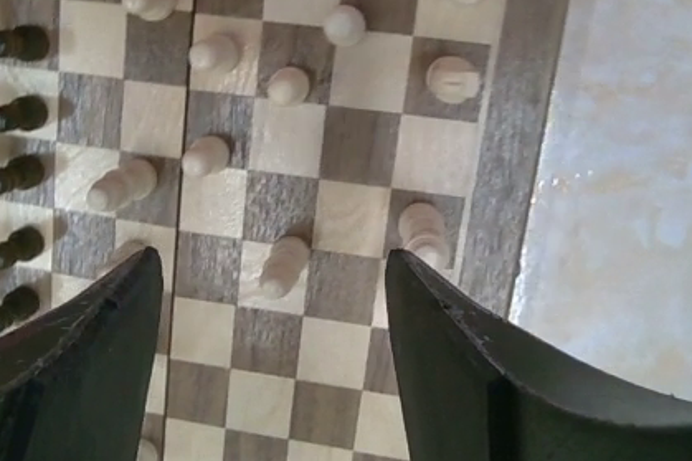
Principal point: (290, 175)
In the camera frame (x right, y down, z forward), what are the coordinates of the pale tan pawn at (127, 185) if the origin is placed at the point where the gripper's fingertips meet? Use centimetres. (-6.0, -1.6, 10.3)
